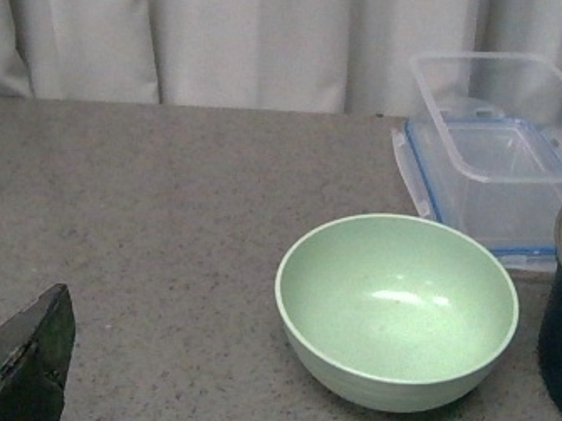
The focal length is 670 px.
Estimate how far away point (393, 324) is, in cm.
42.0
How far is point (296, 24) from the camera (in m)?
0.640
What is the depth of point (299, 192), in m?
0.566
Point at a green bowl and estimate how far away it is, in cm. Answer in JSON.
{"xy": [398, 306], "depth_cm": 42.9}
